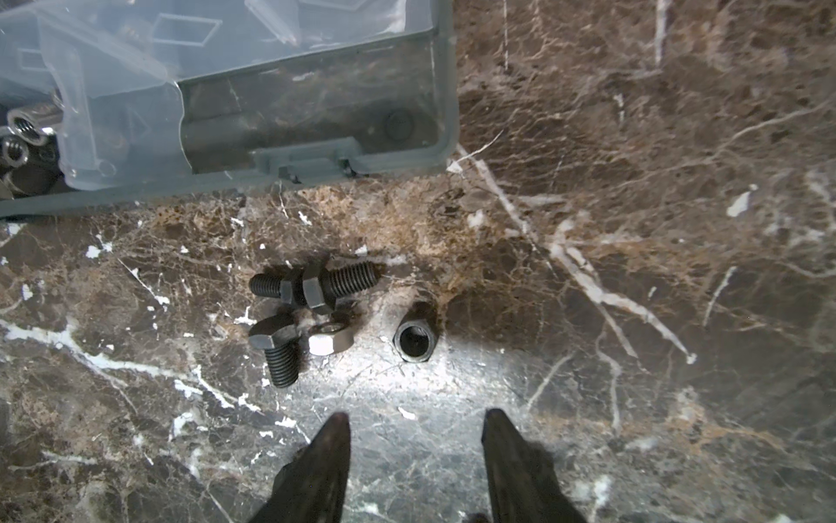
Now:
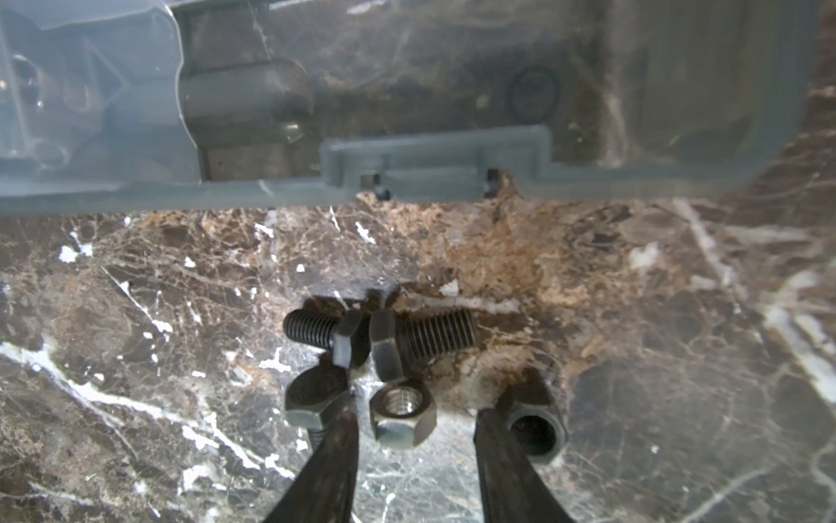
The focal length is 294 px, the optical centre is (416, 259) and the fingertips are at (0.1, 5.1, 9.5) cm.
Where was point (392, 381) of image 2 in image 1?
[325, 318]
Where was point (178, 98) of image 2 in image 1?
[180, 137]
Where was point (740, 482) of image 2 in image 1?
[557, 367]
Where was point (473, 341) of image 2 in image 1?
[371, 280]
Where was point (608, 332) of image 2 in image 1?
[462, 271]
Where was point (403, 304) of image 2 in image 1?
[332, 265]
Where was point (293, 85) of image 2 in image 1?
[255, 126]
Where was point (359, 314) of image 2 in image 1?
[299, 270]
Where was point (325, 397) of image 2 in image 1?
[276, 327]
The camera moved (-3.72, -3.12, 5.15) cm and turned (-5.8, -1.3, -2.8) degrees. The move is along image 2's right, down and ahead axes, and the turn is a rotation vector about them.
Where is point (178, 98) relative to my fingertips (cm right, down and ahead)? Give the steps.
Match in image 1: (180, 137)
Lens distortion: small
With the camera's turn undone = (180, 137) rotated by (5.8, 1.3, 2.8) degrees = (186, 91)
Parallax in x = 186 − 178 = 8 px, too small to triangulate
Estimated depth ≈ 10.7 cm
Right of the camera ≈ -8.7 cm
Down from the camera ≈ -5.5 cm
Offset = (right, down, depth) − fingertips = (-8.7, -5.5, 10.7) − (0.1, 5.1, 9.5) = (-8.8, -10.6, 1.2) cm
Between the fingers? no
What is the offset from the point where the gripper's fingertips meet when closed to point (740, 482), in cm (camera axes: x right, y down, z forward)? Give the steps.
Match in image 1: (557, 367)
Lens distortion: small
With the camera's turn undone = (557, 367) rotated by (5.8, 1.3, 2.8) degrees = (556, 342)
Parallax in x = 556 − 740 = -184 px
Pixels from centre = 556 − 416 = 140 px
Depth = (focal length × move right − pixels from centre × move ahead) ÷ parallax = (294 × (-3.72) − 140 × 5.15) ÷ (-184) = (-1093.68 − 721) ÷ (-184) = -1814.68 ÷ (-184) = 9.9 cm
Right of the camera ≈ 11.0 cm
Down from the camera ≈ 7.0 cm
Offset = (right, down, depth) − fingertips = (11.0, 7.0, 9.9) − (0.1, 5.1, 9.5) = (10.9, 1.9, 0.4) cm
Between the fingers? no
